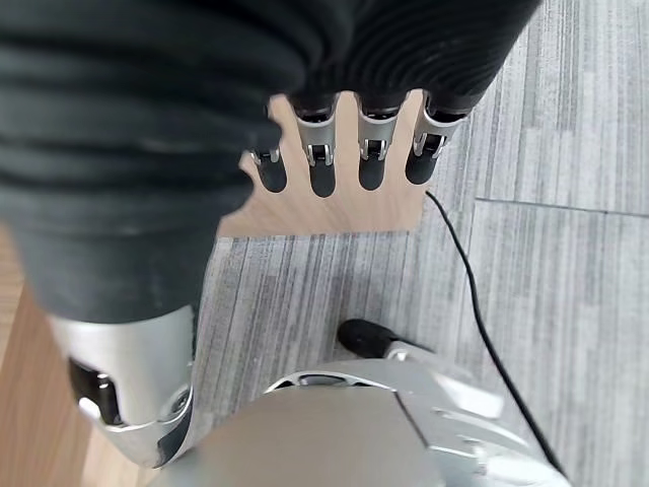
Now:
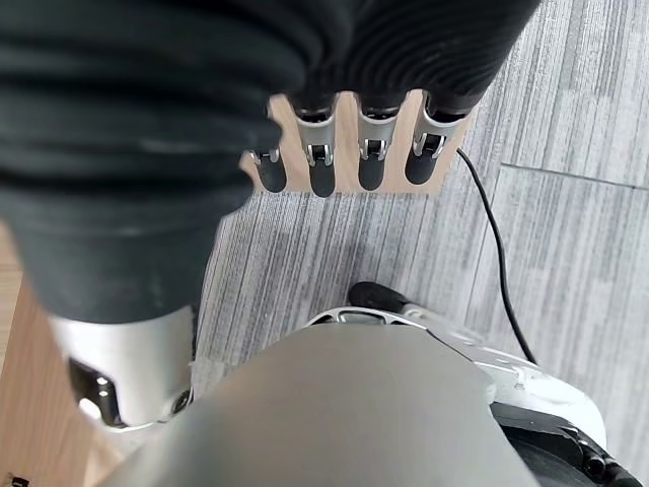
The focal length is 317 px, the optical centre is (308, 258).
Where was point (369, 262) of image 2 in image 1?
[356, 299]
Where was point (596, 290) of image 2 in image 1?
[584, 315]
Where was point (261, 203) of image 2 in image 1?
[247, 248]
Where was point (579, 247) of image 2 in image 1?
[561, 273]
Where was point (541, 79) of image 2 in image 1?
[504, 120]
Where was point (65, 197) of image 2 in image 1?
on the gripper
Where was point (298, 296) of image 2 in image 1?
[287, 338]
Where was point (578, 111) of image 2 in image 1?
[543, 145]
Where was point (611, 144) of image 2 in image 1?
[578, 174]
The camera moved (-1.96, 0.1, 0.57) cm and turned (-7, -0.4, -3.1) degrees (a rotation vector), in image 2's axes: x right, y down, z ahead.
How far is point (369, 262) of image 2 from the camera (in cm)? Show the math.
Match in image 1: (356, 299)
Lens distortion: small
Without the rotation = (356, 299) rotated by (7, 0.4, 3.1) degrees = (357, 263)
Disparity in x = 357 - 369 = -12 px
Pixels from centre = 357 - 308 = 49 px
Depth = (focal length * move right - pixels from centre * move ahead) / disparity = (317 * (-1.96) - 49 * 0.57) / (-12) = (-621.32 - 27.93) / (-12) = -649.25 / (-12) = 54.1 cm
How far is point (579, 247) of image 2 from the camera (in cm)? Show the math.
Match in image 1: (561, 273)
Lens distortion: small
Without the rotation = (561, 273) rotated by (7, 0.4, 3.1) degrees = (564, 248)
Disparity in x = 564 - 579 = -15 px
Pixels from centre = 564 - 308 = 256 px
Depth = (focal length * move right - pixels from centre * move ahead) / disparity = (317 * (-1.96) - 256 * 0.57) / (-15) = (-621.32 - 145.92) / (-15) = -767.24 / (-15) = 51.1 cm
